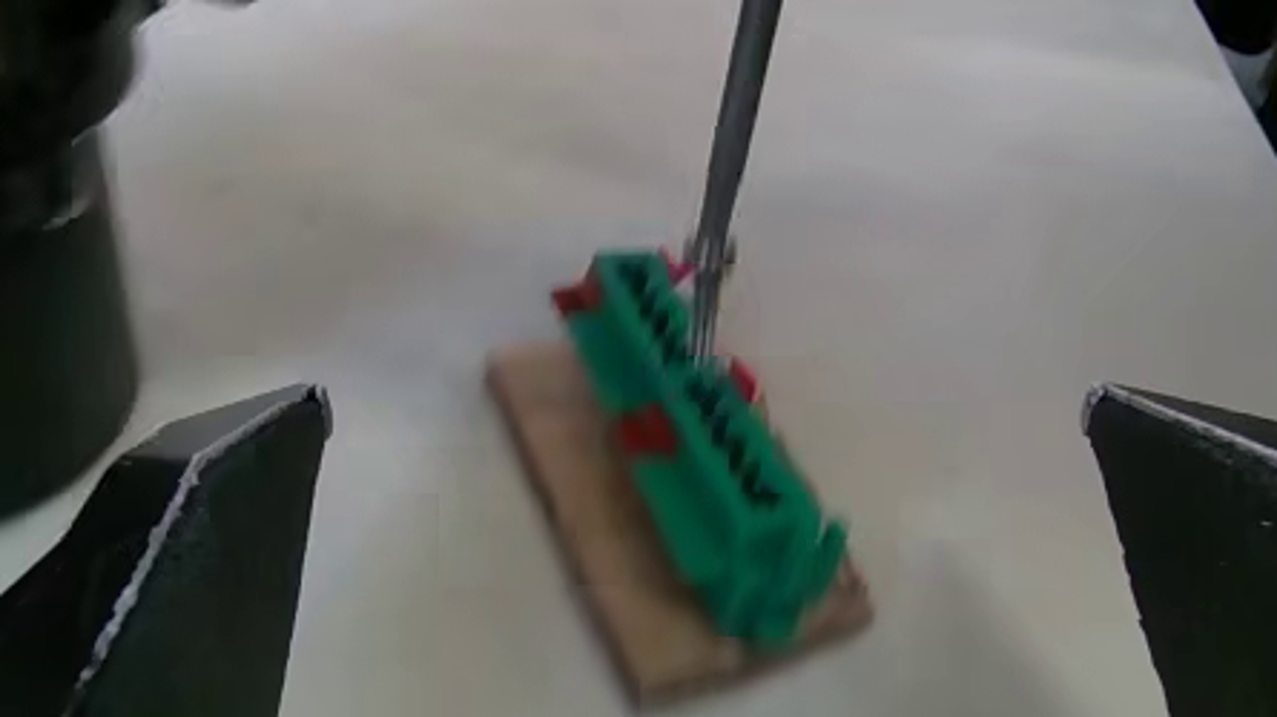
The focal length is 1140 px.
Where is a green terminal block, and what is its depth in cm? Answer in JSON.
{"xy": [753, 543], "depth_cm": 10.3}
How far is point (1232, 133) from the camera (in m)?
0.22
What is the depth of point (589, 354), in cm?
12.3
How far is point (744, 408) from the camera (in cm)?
11.4
